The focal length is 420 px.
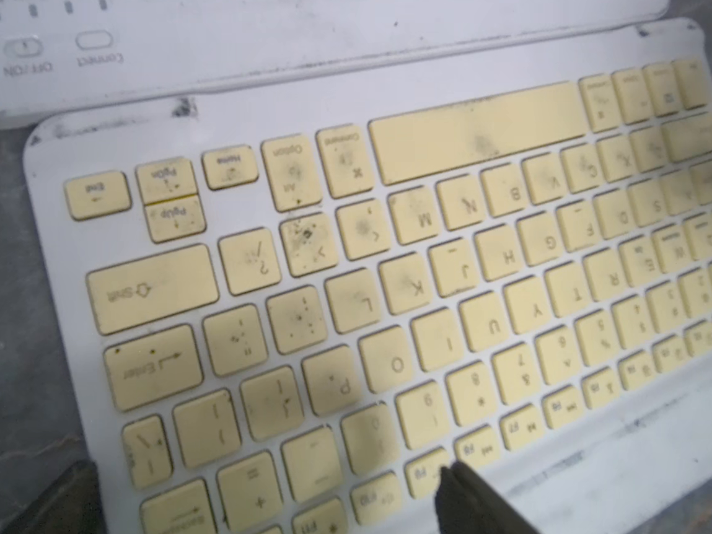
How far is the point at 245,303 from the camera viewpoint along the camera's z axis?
0.104m

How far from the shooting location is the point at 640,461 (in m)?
0.162

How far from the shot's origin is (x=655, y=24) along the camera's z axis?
18.2cm

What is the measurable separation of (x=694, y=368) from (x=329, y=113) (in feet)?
0.512

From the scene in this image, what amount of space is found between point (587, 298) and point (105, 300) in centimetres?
14.9

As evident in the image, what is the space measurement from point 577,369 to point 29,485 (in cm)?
15.9

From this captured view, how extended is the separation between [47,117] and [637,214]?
7.52 inches

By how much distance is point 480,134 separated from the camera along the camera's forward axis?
0.460ft

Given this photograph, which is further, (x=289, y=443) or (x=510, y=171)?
(x=510, y=171)

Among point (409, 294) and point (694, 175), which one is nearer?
point (409, 294)

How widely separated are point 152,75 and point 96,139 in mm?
21

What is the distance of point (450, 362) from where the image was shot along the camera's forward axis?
0.428 feet

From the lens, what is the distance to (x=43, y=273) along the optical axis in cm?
8.6

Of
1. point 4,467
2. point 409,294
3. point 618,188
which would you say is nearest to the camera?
point 4,467

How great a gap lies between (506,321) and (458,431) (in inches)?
1.36

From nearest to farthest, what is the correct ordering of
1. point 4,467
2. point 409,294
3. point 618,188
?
point 4,467, point 409,294, point 618,188

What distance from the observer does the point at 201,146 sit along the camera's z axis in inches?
3.95

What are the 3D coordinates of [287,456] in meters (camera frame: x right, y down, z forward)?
(-0.018, 0.045, 0.107)

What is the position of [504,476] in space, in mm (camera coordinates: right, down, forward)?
(41, 57, 138)

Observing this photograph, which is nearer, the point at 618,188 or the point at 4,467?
the point at 4,467

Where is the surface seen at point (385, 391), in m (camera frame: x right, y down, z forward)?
(0.007, 0.032, 0.120)

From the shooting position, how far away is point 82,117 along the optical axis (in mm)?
88

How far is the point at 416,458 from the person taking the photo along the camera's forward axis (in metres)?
0.124
